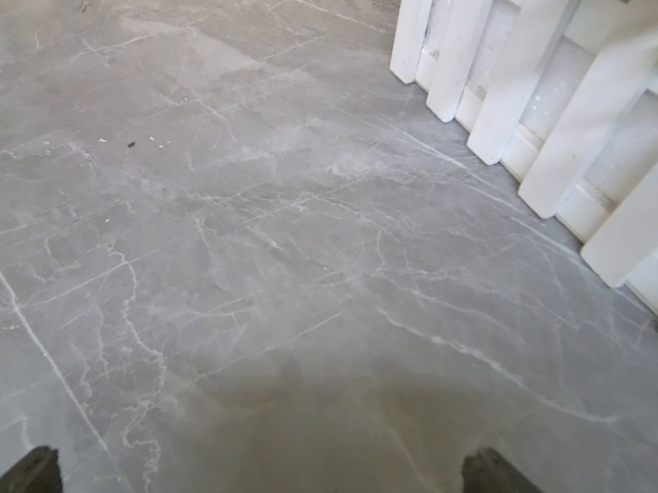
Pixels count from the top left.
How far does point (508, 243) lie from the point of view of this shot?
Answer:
20.6 cm
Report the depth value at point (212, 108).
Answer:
24.0 cm
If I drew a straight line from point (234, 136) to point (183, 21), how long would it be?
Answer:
12.7 cm
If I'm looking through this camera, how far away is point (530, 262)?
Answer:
20.1 cm
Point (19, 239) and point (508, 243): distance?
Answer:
22.4 cm
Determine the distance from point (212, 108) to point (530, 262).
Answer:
17.7 cm
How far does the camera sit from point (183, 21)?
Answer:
29.1 cm
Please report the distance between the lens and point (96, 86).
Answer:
24.4 cm
